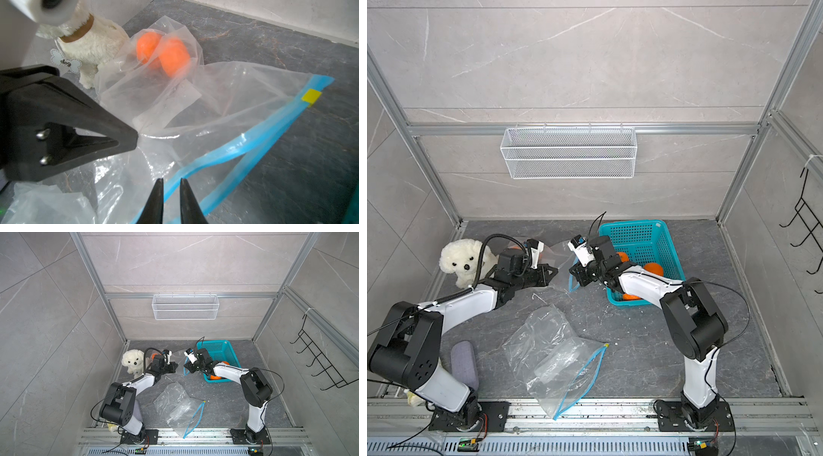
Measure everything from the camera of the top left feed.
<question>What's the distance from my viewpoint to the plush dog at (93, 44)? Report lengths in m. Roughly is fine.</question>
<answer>0.26 m.</answer>
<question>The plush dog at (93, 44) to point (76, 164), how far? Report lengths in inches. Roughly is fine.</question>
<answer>Roughly 10 in in a straight line.</answer>
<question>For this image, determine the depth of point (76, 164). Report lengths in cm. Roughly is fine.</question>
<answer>10 cm, roughly.</answer>
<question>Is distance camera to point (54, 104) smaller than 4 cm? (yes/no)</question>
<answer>No.</answer>
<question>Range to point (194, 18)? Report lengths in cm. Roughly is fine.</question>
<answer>Close to 36 cm.</answer>
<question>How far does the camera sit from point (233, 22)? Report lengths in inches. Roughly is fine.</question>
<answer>About 12 in.</answer>
